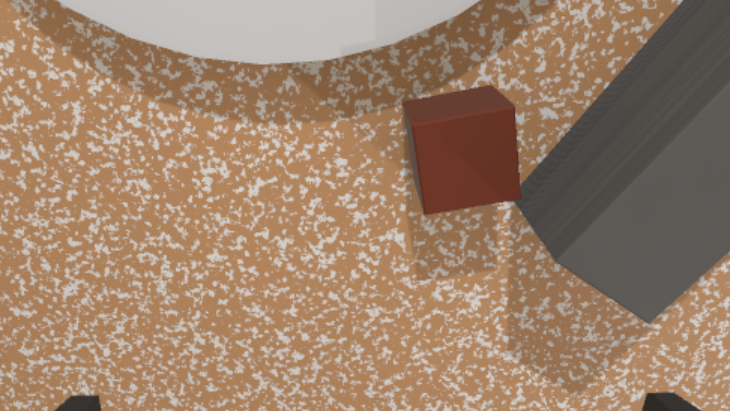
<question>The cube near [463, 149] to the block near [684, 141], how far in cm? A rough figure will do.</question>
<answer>around 6 centimeters</answer>
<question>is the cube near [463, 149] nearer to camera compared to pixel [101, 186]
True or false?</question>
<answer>true</answer>
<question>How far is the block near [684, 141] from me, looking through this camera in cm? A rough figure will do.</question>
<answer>around 15 centimeters</answer>
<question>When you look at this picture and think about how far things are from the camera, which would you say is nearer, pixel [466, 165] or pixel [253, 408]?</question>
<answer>pixel [466, 165]</answer>
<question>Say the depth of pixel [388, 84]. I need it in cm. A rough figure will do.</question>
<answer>around 19 centimeters</answer>
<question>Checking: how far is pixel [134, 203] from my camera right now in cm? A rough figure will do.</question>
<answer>around 21 centimeters</answer>
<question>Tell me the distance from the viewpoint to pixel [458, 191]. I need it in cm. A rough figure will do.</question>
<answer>around 18 centimeters</answer>
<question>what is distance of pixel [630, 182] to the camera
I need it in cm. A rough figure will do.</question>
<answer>around 16 centimeters</answer>
